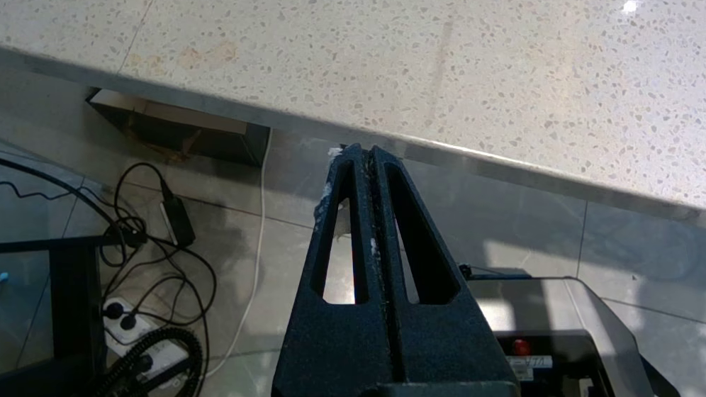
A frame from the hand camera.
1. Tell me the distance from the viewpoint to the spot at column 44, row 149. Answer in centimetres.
The camera is 101.2 centimetres from the spot at column 44, row 149.
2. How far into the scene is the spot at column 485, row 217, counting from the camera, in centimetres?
It's roughly 106.4 centimetres from the lens.
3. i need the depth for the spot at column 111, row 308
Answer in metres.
Approximately 0.997 metres.
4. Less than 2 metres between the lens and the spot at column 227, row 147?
Yep.
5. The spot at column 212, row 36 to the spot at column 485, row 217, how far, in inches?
Close to 35.4 inches.
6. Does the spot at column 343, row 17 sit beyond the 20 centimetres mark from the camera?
Yep.
